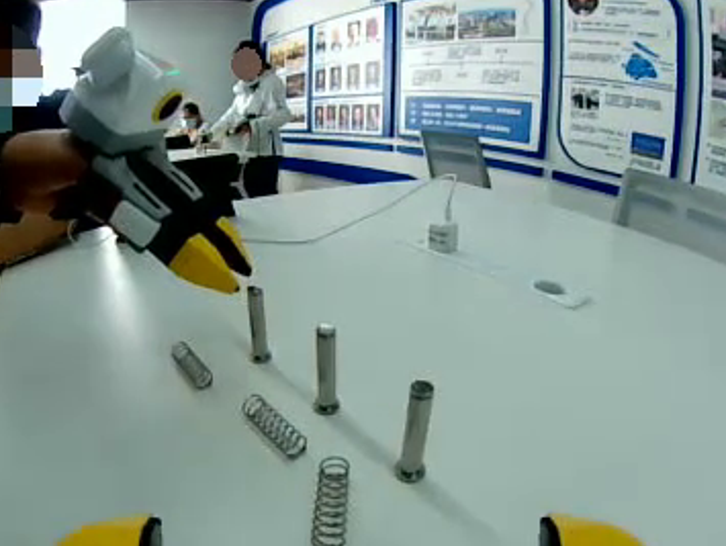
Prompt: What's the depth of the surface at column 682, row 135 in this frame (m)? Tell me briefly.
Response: It's roughly 1.512 m from the lens.

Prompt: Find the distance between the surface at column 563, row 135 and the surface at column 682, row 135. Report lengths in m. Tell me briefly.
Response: roughly 0.668 m

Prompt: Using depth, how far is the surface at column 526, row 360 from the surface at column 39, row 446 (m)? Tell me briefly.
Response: The distance is about 0.360 m.

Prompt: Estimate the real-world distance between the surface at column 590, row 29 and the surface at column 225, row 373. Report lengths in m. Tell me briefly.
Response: approx 2.311 m

